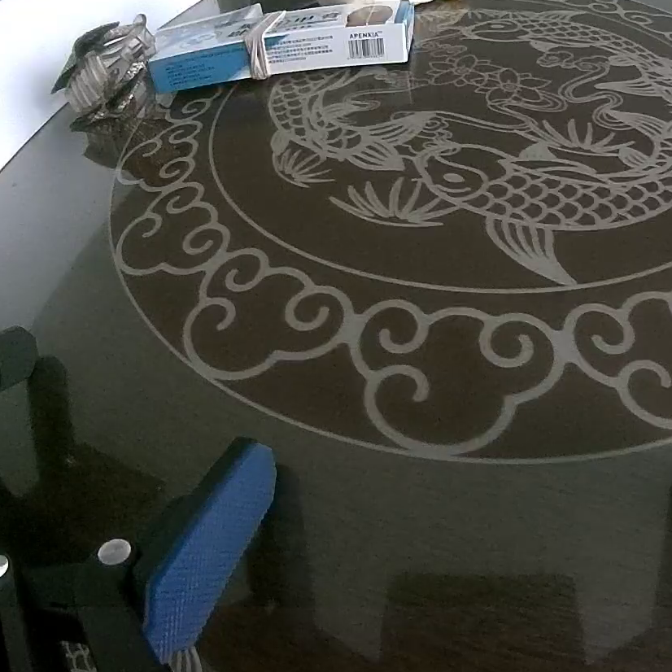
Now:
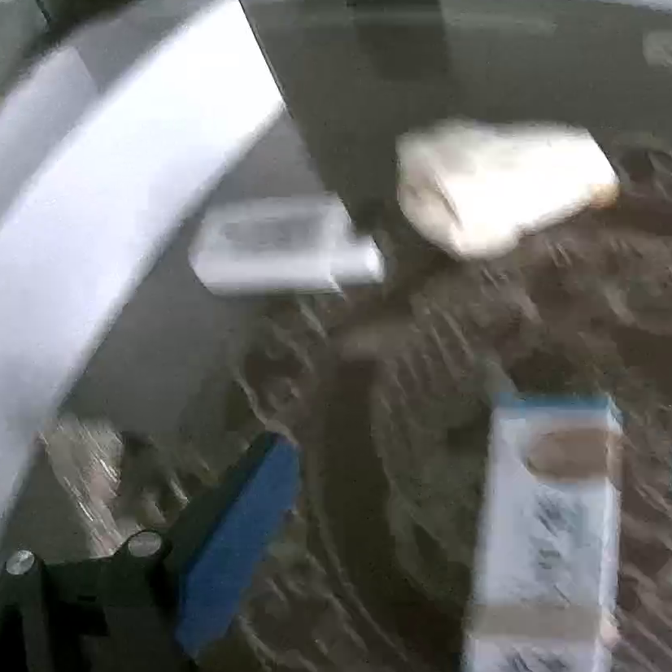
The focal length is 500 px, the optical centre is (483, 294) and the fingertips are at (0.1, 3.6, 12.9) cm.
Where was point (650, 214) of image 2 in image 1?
[498, 2]
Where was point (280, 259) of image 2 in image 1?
[203, 33]
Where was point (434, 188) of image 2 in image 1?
out of view
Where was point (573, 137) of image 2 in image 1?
out of view
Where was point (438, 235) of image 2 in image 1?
out of view
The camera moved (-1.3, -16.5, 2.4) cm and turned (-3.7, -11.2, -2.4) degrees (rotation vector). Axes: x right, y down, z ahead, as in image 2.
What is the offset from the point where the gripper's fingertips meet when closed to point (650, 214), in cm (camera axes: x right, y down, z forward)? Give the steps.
Same point in image 1: (498, 2)
Lens distortion: too large to triangulate
Estimated depth ≈ 23.8 cm
Right of the camera ≈ 8.4 cm
Down from the camera ≈ -4.0 cm
Offset = (right, down, depth) - fingertips = (8.4, -4.0, 23.8) - (0.1, 3.6, 12.9) = (8.3, -7.6, 10.9) cm
If I closed now, would that point be between the fingertips? no
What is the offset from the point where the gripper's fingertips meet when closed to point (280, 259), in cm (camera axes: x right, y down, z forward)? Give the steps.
Same point in image 1: (203, 33)
Lens distortion: too large to triangulate
Estimated depth ≈ 22.5 cm
Right of the camera ≈ -9.7 cm
Down from the camera ≈ -1.7 cm
Offset = (right, down, depth) - fingertips = (-9.7, -1.7, 22.5) - (0.1, 3.6, 12.9) = (-9.8, -5.3, 9.6) cm
If I closed now, would that point be between the fingertips? no
